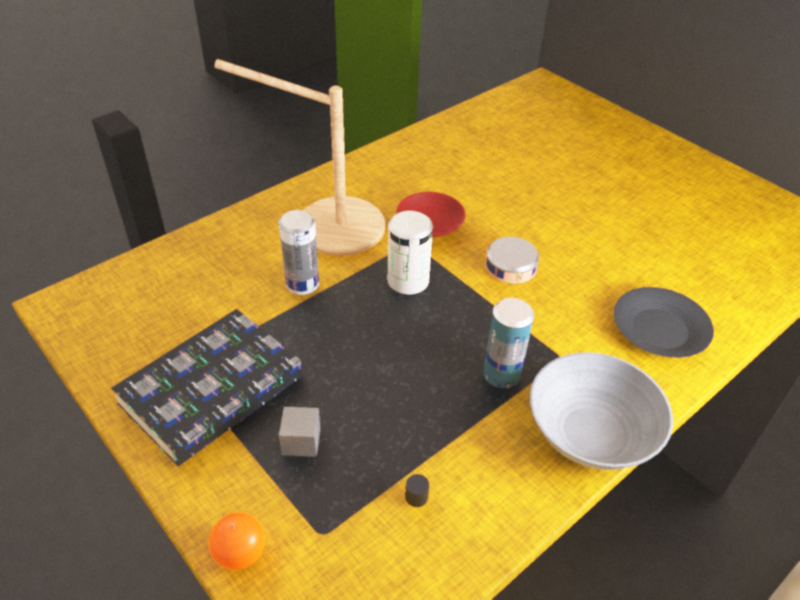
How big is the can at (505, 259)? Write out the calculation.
Actual span: about 8.3 cm
Endpoints: (486, 256), (537, 264)
Span in pixels = sqrt((537 - 486)^2 + (264 - 256)^2) = 52 px
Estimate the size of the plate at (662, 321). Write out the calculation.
Actual span: about 14.8 cm
Endpoints: (616, 302), (711, 342)
Span in pixels = sqrt((711 - 616)^2 + (342 - 302)^2) = 103 px
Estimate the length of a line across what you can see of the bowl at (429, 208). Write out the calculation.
Actual span: about 10.8 cm
Endpoints: (409, 195), (458, 227)
Span in pixels = sqrt((458 - 409)^2 + (227 - 195)^2) = 59 px
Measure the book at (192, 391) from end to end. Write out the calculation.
Actual span: about 21.2 cm
Endpoints: (142, 429), (269, 335)
Span in pixels = sqrt((269 - 142)^2 + (429 - 335)^2) = 158 px
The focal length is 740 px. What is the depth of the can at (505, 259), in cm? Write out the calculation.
Depth = focal length * actual span / span in pixels = 740 * 8.3 / 52 = 118.1 cm
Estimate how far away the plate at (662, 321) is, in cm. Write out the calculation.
Depth = focal length * actual span / span in pixels = 740 * 14.8 / 103 = 106.3 cm
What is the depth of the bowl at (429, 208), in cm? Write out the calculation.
Depth = focal length * actual span / span in pixels = 740 * 10.8 / 59 = 135.5 cm
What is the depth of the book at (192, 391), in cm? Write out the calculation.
Depth = focal length * actual span / span in pixels = 740 * 21.2 / 158 = 99.3 cm
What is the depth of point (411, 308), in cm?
115.0
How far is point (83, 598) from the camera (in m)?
1.691
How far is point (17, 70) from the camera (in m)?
3.416
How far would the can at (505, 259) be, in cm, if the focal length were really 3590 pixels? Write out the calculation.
Depth = focal length * actual span / span in pixels = 3590 * 8.3 / 52 = 573.0 cm
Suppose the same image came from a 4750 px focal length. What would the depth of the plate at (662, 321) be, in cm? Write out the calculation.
Depth = focal length * actual span / span in pixels = 4750 * 14.8 / 103 = 682.5 cm
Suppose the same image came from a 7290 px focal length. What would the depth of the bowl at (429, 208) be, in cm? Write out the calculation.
Depth = focal length * actual span / span in pixels = 7290 * 10.8 / 59 = 1334.4 cm
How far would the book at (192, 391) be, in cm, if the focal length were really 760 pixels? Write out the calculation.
Depth = focal length * actual span / span in pixels = 760 * 21.2 / 158 = 102.0 cm
